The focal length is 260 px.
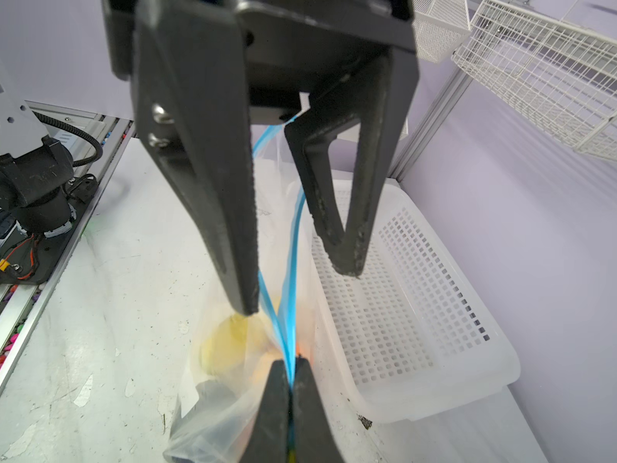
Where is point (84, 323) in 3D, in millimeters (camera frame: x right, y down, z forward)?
(-296, 113, 320)

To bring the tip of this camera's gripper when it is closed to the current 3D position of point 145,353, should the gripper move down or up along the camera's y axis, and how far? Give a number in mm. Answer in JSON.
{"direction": "down", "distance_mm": 101}

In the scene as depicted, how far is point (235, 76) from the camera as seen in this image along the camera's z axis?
0.059 meters

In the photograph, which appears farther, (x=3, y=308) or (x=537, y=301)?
(x=537, y=301)

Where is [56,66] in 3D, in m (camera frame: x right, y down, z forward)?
(-0.530, -0.323, 0.490)

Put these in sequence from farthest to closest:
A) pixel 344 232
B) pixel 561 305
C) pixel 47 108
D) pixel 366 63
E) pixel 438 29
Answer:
pixel 47 108 > pixel 561 305 > pixel 438 29 > pixel 344 232 > pixel 366 63

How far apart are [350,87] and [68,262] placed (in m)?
0.460

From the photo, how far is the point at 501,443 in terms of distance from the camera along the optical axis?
41.1 cm

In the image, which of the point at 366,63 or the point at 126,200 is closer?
the point at 366,63

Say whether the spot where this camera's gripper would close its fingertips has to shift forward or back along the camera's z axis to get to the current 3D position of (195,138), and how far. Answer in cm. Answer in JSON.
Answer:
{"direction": "back", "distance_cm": 3.6}

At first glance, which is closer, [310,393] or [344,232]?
[310,393]

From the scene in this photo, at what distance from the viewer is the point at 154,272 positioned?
0.390m

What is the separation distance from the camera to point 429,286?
0.485 metres

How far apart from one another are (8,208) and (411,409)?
20.70 inches

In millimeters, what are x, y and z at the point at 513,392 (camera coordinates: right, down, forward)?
(351, 259, 486)

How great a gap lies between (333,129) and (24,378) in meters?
0.417

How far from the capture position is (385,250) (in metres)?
0.567

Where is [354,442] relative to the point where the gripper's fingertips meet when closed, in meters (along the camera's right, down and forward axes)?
(0.067, 0.206, 0.253)

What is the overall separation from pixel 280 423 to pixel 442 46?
55.5 cm

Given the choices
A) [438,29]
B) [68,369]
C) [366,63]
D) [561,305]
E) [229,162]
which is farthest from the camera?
[561,305]

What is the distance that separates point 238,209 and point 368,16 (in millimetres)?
69

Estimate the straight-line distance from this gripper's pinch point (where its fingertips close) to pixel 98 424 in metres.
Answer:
0.321

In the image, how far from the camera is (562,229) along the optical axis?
1.483ft

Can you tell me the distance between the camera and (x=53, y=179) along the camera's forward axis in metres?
0.307

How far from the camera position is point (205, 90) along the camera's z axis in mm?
57

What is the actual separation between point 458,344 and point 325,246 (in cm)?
41.4

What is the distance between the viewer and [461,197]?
62.7cm
